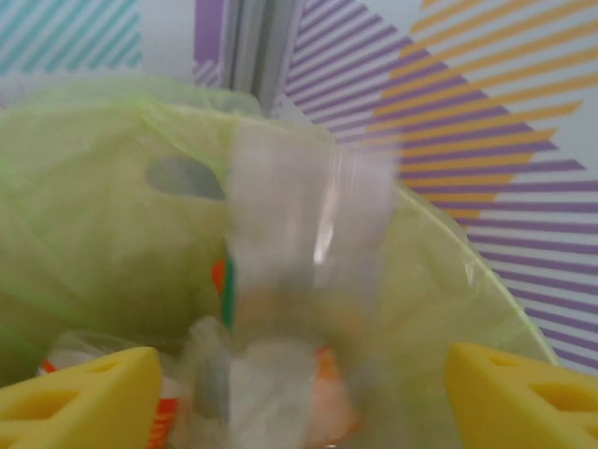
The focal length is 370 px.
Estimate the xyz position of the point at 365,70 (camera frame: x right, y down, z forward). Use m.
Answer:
(0.043, -0.093, 0.220)

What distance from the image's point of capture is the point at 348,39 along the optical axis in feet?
0.73

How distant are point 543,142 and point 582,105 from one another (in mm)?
19

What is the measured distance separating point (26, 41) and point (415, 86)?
0.742ft

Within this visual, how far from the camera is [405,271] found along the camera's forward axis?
0.554 feet

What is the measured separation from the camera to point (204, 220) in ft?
0.69

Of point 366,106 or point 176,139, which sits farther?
point 366,106

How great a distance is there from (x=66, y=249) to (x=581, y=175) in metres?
0.24

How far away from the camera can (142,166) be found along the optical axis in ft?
0.59

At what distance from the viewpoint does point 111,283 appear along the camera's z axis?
0.22 meters

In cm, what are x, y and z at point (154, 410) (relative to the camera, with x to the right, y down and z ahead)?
(-3.5, 4.6, 9.2)

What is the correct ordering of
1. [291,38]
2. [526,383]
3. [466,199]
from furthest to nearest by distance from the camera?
[291,38] → [466,199] → [526,383]

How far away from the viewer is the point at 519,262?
17.5 cm

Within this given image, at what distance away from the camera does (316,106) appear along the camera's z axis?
267 millimetres

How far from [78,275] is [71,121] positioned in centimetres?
9.6

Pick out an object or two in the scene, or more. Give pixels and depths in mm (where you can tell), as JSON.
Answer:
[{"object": "lime-green bag", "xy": [94, 235], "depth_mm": 194}, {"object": "clear bottle", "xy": [291, 282]}]

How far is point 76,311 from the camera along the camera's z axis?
215 mm

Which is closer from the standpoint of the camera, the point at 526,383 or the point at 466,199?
the point at 526,383
